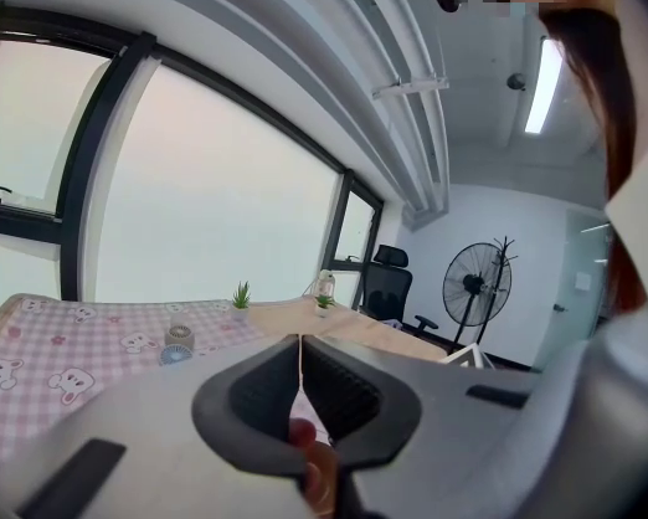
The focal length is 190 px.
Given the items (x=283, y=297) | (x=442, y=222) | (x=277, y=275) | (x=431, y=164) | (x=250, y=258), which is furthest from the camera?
(x=442, y=222)

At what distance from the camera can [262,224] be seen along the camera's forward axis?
1.129 m

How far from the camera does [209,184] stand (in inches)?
31.50

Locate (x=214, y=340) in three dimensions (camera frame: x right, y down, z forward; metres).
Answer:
(-0.295, 0.231, 0.446)

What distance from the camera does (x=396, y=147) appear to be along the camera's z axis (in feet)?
4.690

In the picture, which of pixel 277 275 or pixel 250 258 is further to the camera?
pixel 277 275

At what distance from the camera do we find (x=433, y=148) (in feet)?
4.398

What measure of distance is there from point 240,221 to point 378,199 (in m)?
1.814

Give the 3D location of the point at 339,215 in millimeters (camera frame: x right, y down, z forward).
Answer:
(143, -395, 1656)

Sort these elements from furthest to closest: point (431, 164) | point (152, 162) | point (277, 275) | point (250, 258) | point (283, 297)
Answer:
1. point (431, 164)
2. point (283, 297)
3. point (277, 275)
4. point (250, 258)
5. point (152, 162)

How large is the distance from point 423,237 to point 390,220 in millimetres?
1029

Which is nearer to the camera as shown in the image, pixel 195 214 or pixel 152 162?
pixel 152 162

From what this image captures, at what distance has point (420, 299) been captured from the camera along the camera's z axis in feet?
9.679

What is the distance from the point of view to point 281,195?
1185mm

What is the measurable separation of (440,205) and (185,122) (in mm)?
3214

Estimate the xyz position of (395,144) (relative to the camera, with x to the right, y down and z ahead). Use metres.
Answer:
(0.631, -0.959, 1.397)

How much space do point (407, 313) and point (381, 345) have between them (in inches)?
104.14

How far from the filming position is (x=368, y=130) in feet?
4.100

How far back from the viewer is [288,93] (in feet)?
2.419

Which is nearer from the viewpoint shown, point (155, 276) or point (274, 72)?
point (274, 72)

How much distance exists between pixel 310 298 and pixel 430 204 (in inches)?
103.49

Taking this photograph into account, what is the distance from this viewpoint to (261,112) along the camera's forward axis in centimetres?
84.7

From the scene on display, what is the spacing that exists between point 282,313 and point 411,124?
145.2 centimetres
